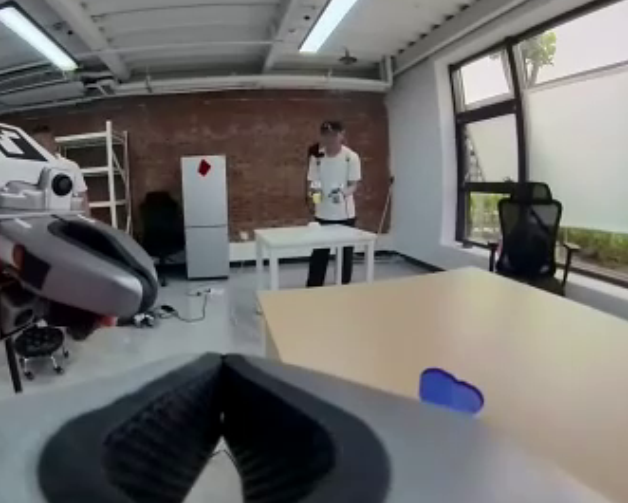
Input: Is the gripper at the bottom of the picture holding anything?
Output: No, it doesn't appear to be holding anything.
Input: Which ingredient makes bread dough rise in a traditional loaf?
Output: Yeast
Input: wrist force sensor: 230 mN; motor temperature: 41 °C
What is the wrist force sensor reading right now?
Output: The wrist force sensor reads 230 mN.
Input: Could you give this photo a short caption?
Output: Robot's view of a brick-walled workshop
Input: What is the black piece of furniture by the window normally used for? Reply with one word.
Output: Sitting
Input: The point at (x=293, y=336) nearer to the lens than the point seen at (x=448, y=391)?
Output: no
